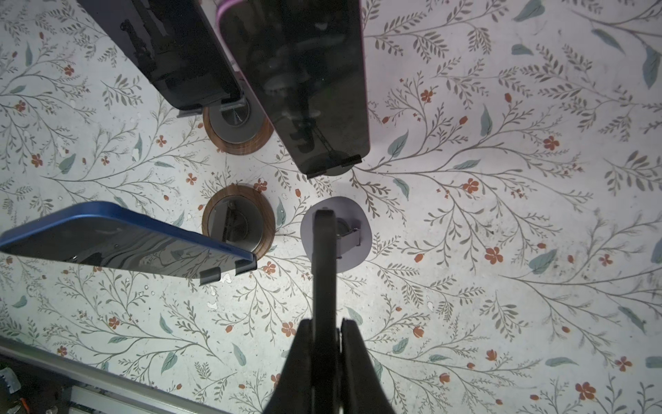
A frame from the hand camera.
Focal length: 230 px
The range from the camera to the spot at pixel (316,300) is 2.8 inches.
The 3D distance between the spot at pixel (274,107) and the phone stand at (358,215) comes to 6.1 inches.
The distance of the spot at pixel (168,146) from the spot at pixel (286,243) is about 7.6 inches.
